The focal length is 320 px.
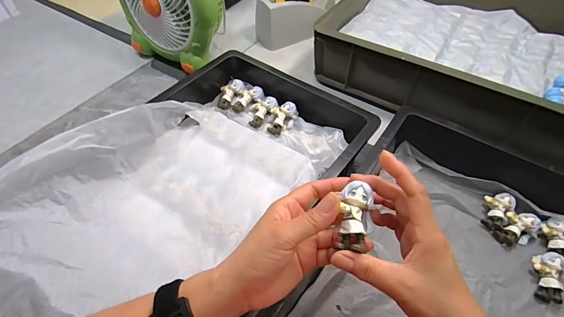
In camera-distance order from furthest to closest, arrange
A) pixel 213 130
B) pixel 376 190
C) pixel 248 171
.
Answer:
pixel 213 130 > pixel 248 171 > pixel 376 190

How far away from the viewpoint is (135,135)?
0.438 meters

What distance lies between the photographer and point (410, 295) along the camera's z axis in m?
0.237

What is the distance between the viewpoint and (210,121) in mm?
520

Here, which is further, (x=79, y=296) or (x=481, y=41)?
(x=481, y=41)

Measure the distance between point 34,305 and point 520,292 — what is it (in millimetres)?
539

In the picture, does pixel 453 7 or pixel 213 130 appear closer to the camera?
pixel 213 130

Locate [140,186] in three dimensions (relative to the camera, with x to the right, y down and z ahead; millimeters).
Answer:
(-193, 38, 431)

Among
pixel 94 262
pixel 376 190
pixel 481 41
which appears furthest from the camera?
pixel 481 41

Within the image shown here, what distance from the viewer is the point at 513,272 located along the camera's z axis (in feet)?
1.351

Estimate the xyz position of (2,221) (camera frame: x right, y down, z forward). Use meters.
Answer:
(-0.304, 0.069, 0.343)

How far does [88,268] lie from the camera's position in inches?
12.93

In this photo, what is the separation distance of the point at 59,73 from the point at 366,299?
0.693 m

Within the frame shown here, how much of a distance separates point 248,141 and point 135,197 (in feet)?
0.590

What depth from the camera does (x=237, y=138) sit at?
50.0cm

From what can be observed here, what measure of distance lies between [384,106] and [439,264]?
0.434 metres

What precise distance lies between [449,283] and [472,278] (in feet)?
0.671

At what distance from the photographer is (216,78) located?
562mm

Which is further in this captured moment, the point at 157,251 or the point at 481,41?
the point at 481,41

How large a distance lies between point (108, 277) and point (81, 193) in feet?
0.404

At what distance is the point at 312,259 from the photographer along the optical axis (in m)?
0.282

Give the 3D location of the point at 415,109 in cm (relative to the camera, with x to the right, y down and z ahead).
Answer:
(20.0, -7.3, 47.1)

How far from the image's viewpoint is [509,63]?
0.586 metres
